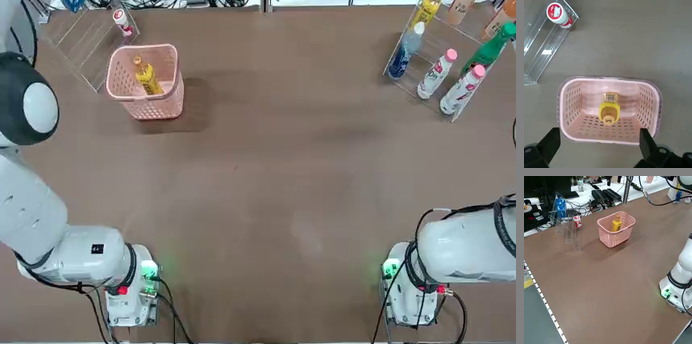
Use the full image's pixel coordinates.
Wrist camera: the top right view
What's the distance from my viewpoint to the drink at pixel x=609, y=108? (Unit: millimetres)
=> 377 millimetres
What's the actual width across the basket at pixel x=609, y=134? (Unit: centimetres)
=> 20.2 centimetres
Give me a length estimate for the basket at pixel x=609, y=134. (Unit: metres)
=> 0.300 metres
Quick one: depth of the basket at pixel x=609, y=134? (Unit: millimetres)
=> 445 millimetres
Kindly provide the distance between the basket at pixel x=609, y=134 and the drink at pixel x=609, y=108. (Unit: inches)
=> 4.7 inches
